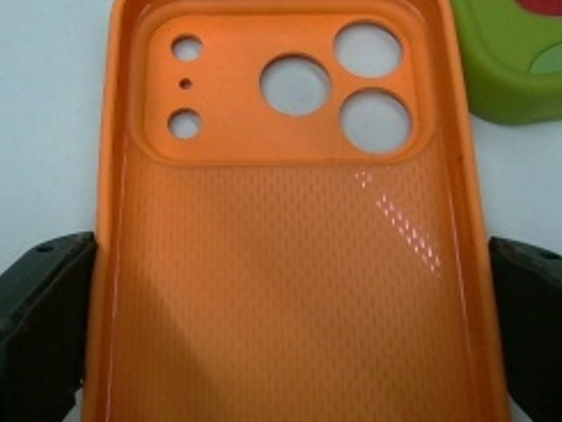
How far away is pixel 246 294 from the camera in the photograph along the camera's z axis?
0.089m

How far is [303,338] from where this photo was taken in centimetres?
8.7

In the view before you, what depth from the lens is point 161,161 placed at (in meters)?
0.095

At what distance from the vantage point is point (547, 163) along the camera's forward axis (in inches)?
4.62

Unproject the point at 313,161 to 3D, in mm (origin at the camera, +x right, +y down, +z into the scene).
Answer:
(6, -9, 98)

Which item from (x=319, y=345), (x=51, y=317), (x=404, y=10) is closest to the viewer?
(x=51, y=317)

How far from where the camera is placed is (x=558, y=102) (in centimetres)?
11.4

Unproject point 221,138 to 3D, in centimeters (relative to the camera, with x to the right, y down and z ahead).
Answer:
(-1.2, -1.4, 9.8)

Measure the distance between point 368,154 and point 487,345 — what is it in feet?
0.131

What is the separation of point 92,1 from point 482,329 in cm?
11.6

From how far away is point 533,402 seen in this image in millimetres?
79

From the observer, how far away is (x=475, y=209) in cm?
9.0

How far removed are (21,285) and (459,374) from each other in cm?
7.2

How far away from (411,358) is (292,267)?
0.026 m

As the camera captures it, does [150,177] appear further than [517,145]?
No

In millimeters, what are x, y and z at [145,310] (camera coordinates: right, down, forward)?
(-24, 18, 86)

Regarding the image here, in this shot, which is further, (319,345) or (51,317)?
(319,345)

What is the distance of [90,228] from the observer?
10.4 cm

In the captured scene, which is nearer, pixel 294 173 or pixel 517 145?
pixel 294 173

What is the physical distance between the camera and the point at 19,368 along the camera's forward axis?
0.188 ft

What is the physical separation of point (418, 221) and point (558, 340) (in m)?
0.031

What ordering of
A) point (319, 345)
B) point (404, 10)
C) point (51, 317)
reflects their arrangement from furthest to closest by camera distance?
point (404, 10) > point (319, 345) > point (51, 317)

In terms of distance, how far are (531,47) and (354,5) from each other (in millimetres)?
41
